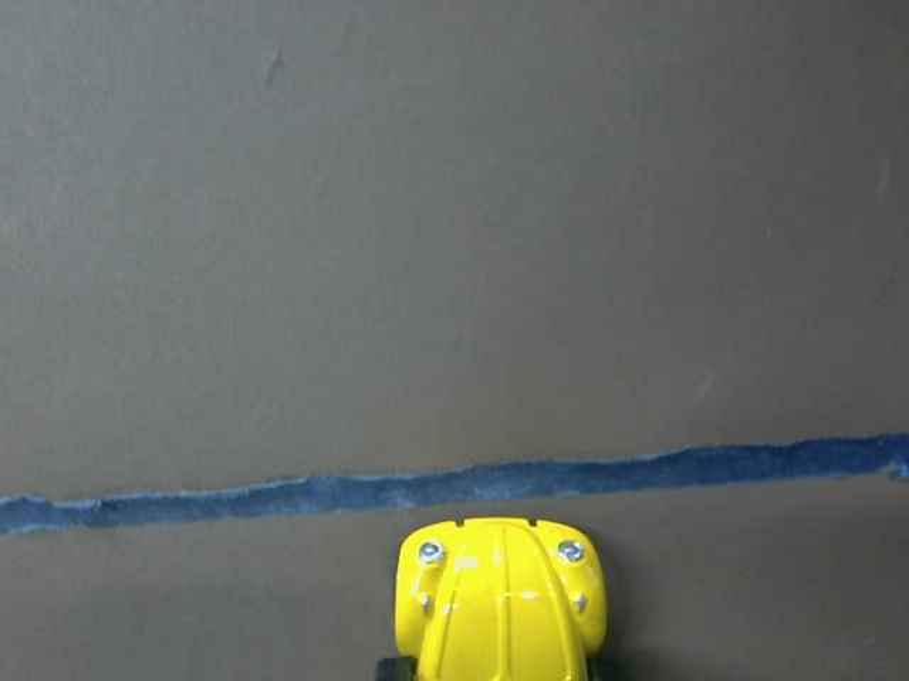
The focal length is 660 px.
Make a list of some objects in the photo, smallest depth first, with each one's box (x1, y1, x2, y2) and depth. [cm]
1. yellow toy car: [376, 518, 606, 681], 13.5 cm
2. blue tape strip: [0, 434, 909, 533], 16.6 cm

